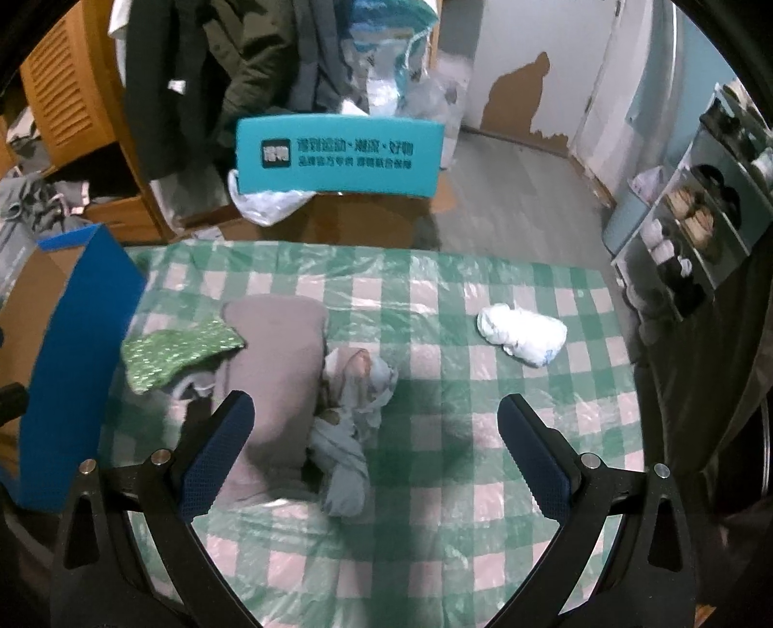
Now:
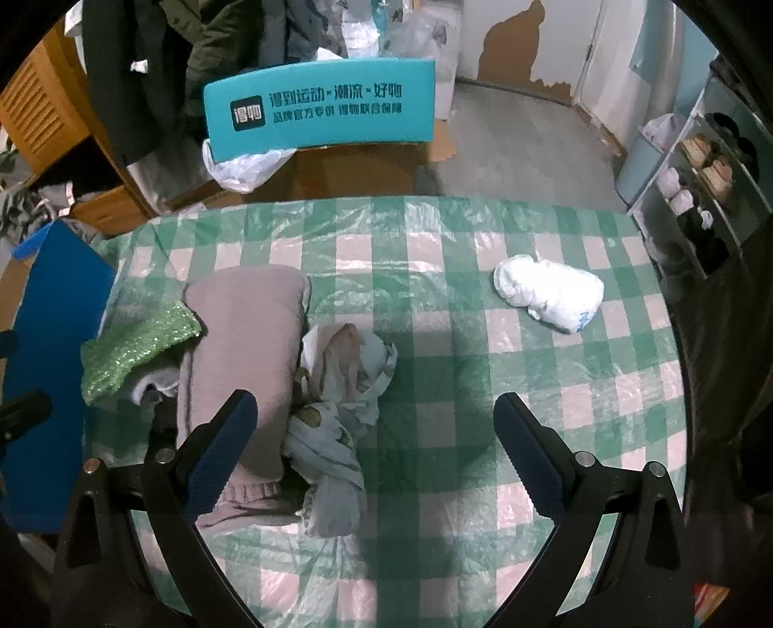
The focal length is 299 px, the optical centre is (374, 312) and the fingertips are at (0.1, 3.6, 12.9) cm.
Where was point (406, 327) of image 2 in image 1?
[405, 355]
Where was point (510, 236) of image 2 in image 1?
[493, 287]
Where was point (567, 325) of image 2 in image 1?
[534, 360]
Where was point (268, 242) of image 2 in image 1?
[296, 277]
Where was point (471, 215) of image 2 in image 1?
[463, 269]
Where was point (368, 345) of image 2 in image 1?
[376, 366]
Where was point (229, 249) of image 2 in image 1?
[261, 278]
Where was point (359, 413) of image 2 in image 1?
[368, 417]
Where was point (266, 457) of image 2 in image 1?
[294, 446]
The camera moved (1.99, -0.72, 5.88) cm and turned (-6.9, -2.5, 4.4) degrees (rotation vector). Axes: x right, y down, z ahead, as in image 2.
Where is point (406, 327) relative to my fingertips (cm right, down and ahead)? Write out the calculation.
Match in image 1: (405, 355)
Lens distortion: small
Without the rotation = (405, 355) rotated by (6.9, 2.5, -4.4) degrees = (420, 316)
Shift in x = 420 − 406 = 14 px
Pixels from centre = 420 − 374 = 46 px
Depth = (focal length × move right − pixels from centre × move ahead) / shift = (299 × 1.99 − 46 × 5.88) / 14 = (595.01 − 270.48) / 14 = 324.53 / 14 = 23.2 cm
Right of the camera = (x − centre x) × depth / focal length = (406 − 374) × 23.2 / 299 = 2.5 cm
Down from the camera = (y − centre y) × depth / focal length = (327 − 312) × 23.2 / 299 = 1.2 cm
From the fingertips = (right, down, depth) − fingertips = (2.5, 1.2, 23.2) − (0.1, 3.6, 12.9) = (2.4, -2.4, 10.3) cm
Is that point where the fingertips would close? no
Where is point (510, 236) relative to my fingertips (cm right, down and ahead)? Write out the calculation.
Match in image 1: (493, 287)
Lens distortion: too large to triangulate
Estimated depth ≈ 24.3 cm
Right of the camera ≈ 12.3 cm
Down from the camera ≈ -6.8 cm
From the fingertips = (right, down, depth) − fingertips = (12.3, -6.8, 24.3) − (0.1, 3.6, 12.9) = (12.2, -10.4, 11.4) cm
Is that point where the fingertips would close? no
